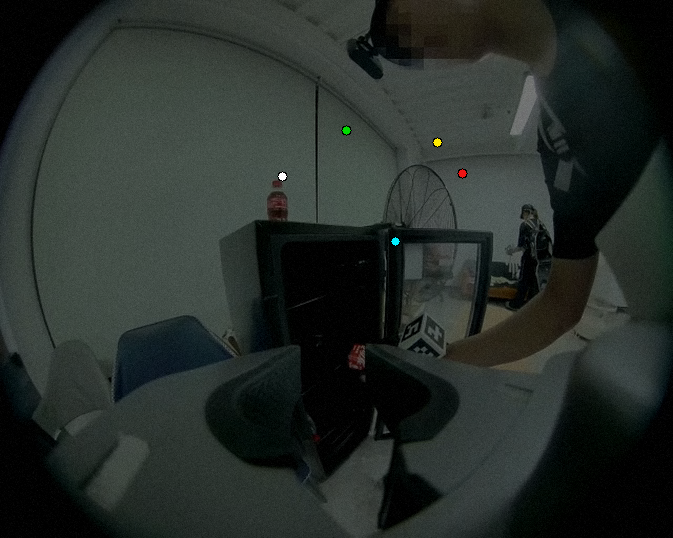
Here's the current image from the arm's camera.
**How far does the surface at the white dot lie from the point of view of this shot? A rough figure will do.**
906 millimeters

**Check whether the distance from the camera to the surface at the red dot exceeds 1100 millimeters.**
yes

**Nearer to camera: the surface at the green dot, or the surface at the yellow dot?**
the surface at the green dot

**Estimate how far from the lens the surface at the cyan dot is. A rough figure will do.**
413 millimeters

